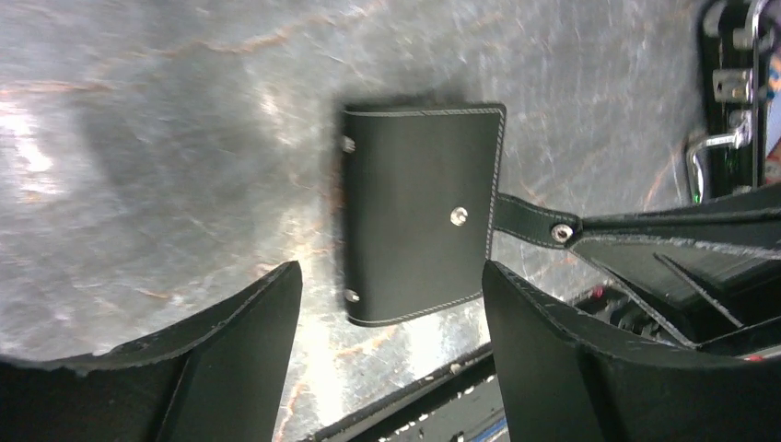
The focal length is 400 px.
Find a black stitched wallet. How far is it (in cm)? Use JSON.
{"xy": [421, 151], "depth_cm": 17.2}
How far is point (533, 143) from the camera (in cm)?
24.1
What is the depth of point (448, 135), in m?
0.17
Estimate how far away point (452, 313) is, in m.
0.25
